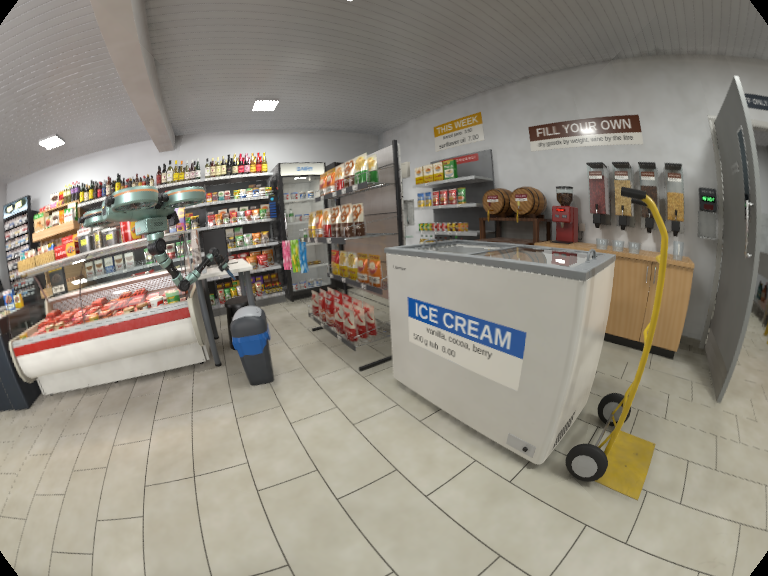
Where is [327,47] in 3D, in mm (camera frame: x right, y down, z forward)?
(-510, -2171, 1842)

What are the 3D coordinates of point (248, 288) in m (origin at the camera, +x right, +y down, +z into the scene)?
(-1.084, 0.004, 2.067)

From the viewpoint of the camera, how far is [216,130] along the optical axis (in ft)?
10.684

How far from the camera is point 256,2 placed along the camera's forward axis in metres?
1.051

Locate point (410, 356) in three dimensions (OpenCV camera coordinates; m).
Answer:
(0.152, 0.392, 1.569)

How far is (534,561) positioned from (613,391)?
125.9 centimetres

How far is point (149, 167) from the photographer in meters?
2.822

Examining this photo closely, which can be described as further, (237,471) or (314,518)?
(237,471)

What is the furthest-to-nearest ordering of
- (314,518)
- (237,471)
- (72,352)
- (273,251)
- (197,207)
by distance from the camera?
(273,251), (197,207), (72,352), (237,471), (314,518)

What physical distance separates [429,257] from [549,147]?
2355mm

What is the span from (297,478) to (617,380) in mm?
2022

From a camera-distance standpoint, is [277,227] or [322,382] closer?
[322,382]

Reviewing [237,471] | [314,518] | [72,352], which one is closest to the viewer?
[314,518]

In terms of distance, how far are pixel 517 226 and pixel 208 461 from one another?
3.530 meters

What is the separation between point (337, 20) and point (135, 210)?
6.477 feet

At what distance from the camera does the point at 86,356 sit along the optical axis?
1257 millimetres

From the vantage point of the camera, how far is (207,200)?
120.45 inches

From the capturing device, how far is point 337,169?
7.107 feet

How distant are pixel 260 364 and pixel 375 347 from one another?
0.971 meters

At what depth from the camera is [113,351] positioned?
141.4 cm

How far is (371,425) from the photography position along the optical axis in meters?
1.379

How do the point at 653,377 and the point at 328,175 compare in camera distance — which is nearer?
the point at 653,377

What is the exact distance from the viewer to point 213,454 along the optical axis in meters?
1.084
